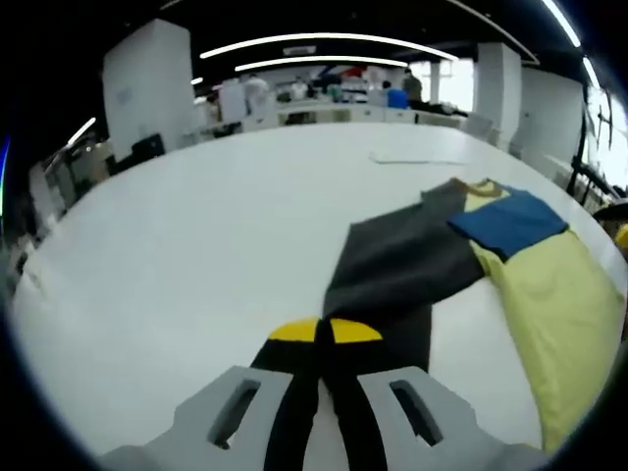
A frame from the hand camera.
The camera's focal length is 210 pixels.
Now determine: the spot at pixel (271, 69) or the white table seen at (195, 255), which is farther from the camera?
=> The spot at pixel (271, 69), by depth.
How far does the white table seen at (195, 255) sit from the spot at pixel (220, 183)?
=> The distance is about 21.2 centimeters.
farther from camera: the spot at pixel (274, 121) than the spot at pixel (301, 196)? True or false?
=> true
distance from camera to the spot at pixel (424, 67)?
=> Maybe 416.0 centimeters.
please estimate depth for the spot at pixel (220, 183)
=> Maybe 36.9 centimeters.
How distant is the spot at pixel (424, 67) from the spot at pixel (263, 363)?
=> Straight line: 703.3 centimeters.
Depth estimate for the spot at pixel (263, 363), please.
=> Depth: 6.8 centimeters.
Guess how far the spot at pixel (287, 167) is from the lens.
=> Around 40.5 centimeters.
